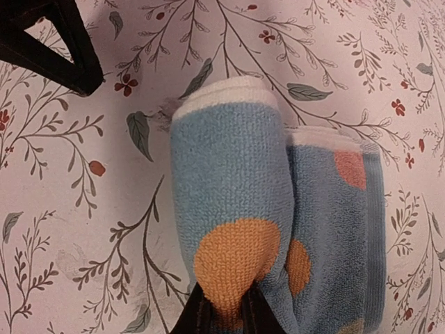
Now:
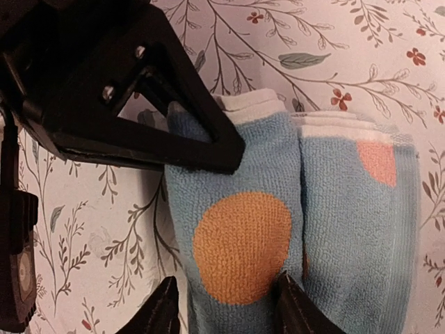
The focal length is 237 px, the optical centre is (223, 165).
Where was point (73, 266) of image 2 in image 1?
[34, 285]
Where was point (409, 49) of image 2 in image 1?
[393, 99]
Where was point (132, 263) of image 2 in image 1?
[114, 287]
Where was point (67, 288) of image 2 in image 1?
[27, 310]
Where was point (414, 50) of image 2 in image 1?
[397, 101]
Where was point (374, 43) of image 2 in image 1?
[368, 89]
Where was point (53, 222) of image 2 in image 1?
[6, 230]
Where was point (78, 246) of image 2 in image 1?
[42, 264]
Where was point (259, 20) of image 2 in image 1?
[270, 40]
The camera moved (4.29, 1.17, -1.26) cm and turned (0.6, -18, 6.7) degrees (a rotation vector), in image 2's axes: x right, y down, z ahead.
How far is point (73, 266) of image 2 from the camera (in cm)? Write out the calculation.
Match in image 1: (34, 285)
Lens distortion: too large to triangulate
Depth by eye ≈ 14.6 cm
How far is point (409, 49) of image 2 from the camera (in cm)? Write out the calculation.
Match in image 1: (393, 99)
Lens distortion: too large to triangulate
Depth by eye ≈ 12.1 cm
